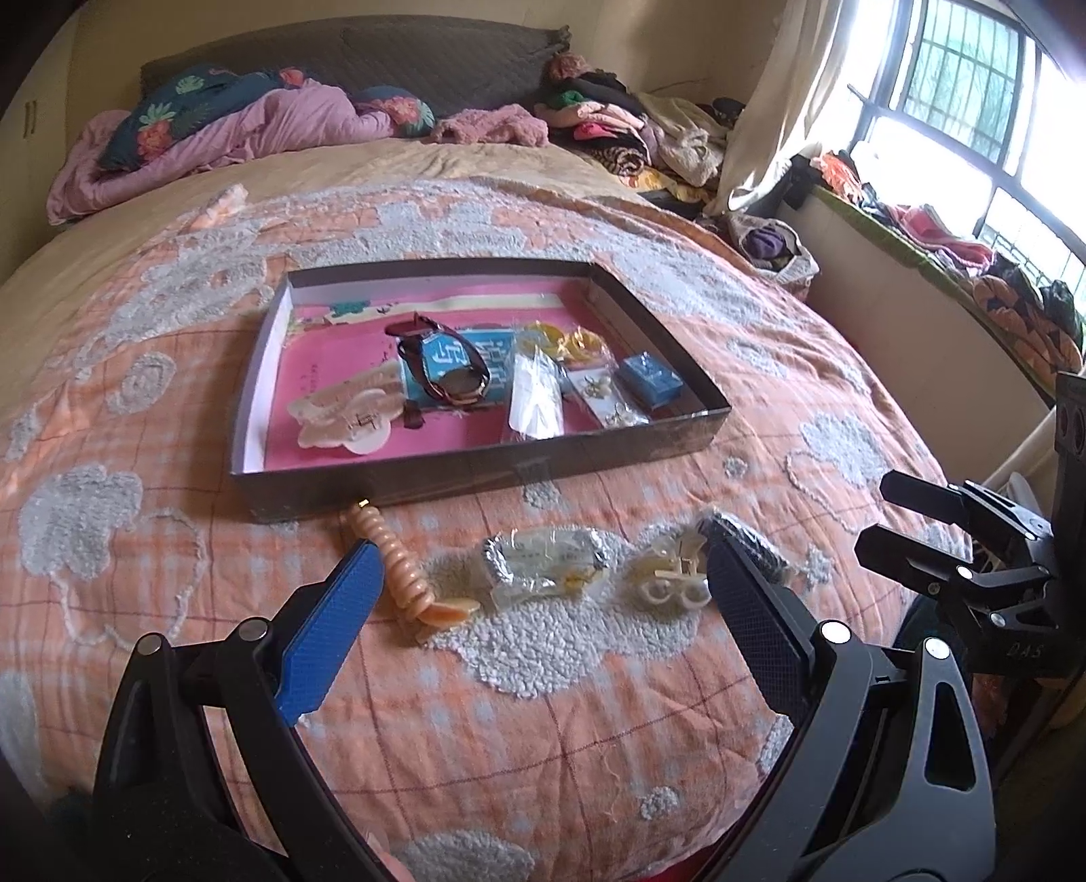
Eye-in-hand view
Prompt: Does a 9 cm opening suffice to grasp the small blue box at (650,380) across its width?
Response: Yes

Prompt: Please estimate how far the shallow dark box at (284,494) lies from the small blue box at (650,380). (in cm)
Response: The real-world distance between the shallow dark box at (284,494) and the small blue box at (650,380) is approximately 23.8 cm.

